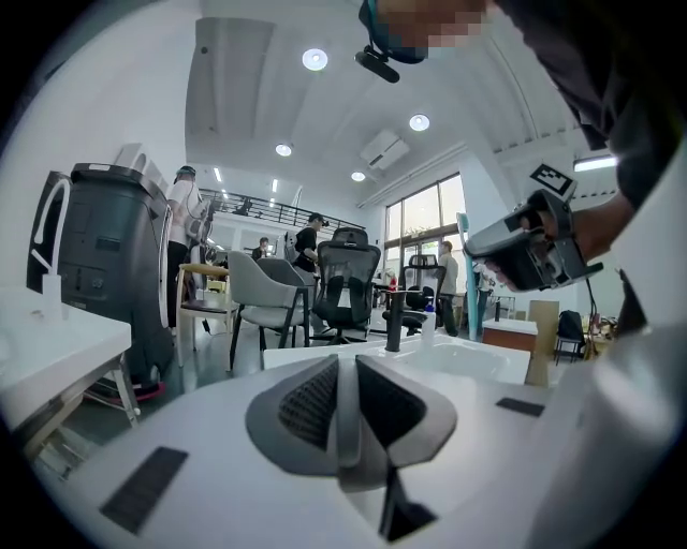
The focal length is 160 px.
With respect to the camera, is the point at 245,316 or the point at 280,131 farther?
the point at 280,131

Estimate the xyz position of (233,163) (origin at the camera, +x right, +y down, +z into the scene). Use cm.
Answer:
(-409.2, -411.1, 459.9)

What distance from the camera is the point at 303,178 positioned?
5.75 metres

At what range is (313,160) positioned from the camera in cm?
547.7

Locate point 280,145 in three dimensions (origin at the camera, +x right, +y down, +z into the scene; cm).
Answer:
(-204.9, -417.0, 420.5)

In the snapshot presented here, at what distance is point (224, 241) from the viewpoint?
4.93m

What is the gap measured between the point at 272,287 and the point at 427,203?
19.277 feet

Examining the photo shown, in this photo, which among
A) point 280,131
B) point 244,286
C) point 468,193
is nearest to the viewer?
point 244,286

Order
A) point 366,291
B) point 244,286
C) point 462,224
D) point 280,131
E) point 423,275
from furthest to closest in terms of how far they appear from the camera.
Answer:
point 280,131
point 423,275
point 366,291
point 244,286
point 462,224

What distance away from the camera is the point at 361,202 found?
689.0cm

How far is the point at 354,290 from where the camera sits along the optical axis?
134.6 cm

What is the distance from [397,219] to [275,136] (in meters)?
5.60

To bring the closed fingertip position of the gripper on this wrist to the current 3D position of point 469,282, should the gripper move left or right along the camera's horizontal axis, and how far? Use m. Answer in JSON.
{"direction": "right", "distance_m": 0.156}

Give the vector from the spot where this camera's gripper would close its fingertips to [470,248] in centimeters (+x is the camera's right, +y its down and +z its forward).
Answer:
(15.7, -8.8, 7.0)

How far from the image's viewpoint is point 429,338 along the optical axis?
0.52 meters

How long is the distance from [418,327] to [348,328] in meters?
0.63

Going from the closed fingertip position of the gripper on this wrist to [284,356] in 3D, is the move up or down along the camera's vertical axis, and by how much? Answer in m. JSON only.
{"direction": "down", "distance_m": 0.132}

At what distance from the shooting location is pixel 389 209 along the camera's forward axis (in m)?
6.64

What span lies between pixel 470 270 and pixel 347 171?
23.287ft

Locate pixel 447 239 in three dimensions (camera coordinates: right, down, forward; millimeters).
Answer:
(3006, -1029, 4252)

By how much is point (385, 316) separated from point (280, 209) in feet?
19.85

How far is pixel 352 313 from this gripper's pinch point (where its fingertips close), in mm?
1208

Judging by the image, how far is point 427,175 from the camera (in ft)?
15.34

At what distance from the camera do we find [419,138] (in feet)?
13.10

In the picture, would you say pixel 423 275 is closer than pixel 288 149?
Yes

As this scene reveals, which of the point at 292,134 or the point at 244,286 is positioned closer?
the point at 244,286

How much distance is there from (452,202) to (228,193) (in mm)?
7808
